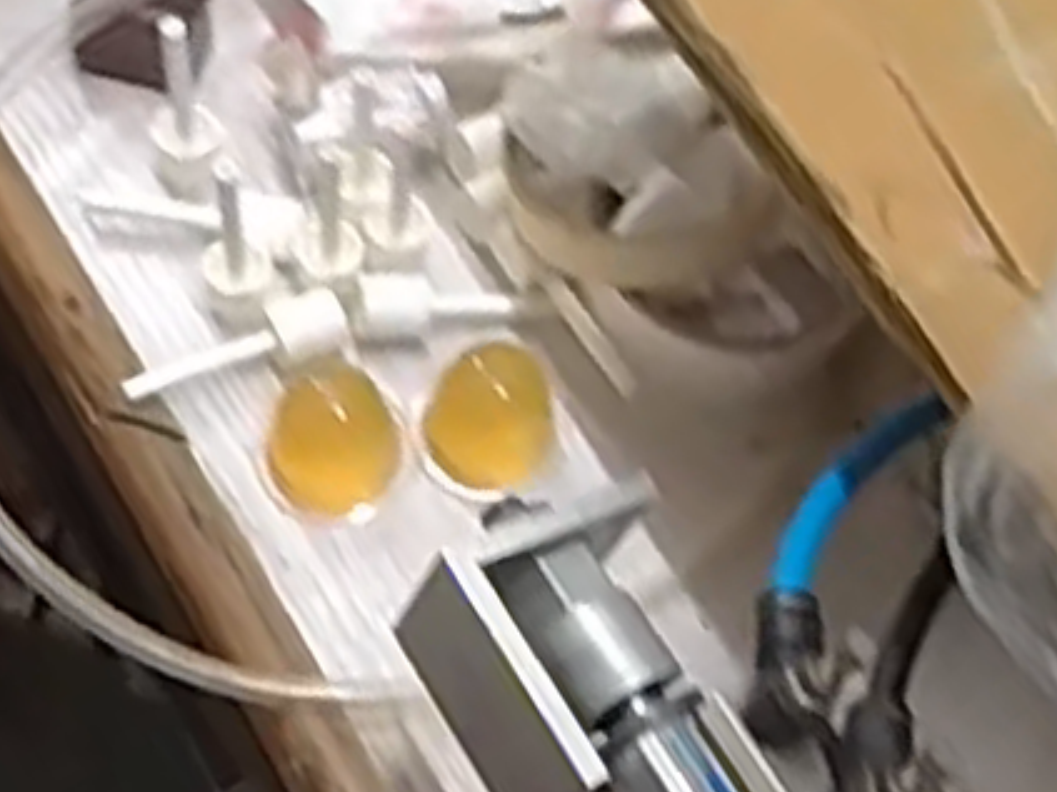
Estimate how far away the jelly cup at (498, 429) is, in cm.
45.1
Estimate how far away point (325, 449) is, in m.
0.447
